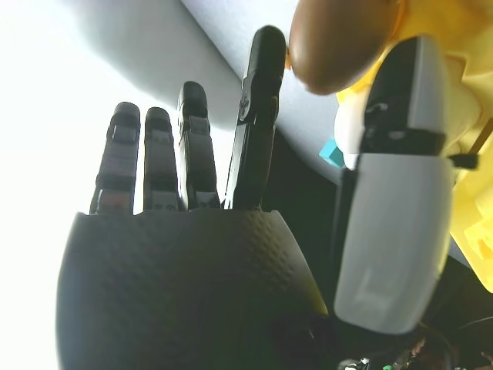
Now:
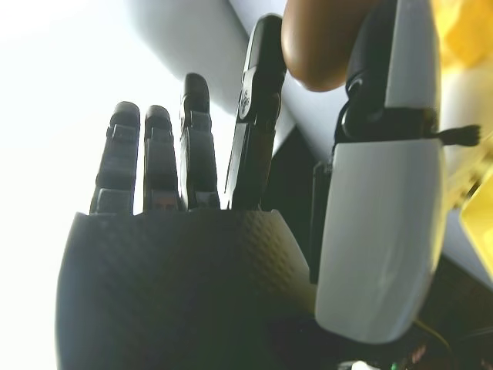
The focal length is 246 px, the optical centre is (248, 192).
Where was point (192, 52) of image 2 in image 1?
[154, 60]
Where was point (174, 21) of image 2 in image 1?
[131, 31]
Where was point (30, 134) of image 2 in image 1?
out of view
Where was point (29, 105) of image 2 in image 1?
out of view
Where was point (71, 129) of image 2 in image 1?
[33, 149]
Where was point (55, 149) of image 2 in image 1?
[18, 170]
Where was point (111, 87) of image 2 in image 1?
[71, 103]
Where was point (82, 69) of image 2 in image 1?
[37, 87]
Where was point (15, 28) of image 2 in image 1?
out of view
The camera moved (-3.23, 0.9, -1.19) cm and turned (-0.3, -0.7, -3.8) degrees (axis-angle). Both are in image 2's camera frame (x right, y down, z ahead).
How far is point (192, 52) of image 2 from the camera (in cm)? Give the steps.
In image 1: (154, 60)
Lens distortion: small
With the camera's turn undone = (154, 60) rotated by (0.3, 0.7, 3.8) degrees = (166, 53)
Disparity in x = 166 − 192 = -26 px
Pixels from centre = 166 − 248 = -82 px
Depth = (focal length × move right − pixels from centre × move ahead) ÷ disparity = (246 × (-3.23) − (-82) × (-1.19)) ÷ (-26) = (-794.58 − 97.58) ÷ (-26) = -892.16 ÷ (-26) = 34.3 cm
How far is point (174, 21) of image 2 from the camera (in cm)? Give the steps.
In image 1: (131, 31)
Lens distortion: too large to triangulate
Depth ≈ 30.3 cm
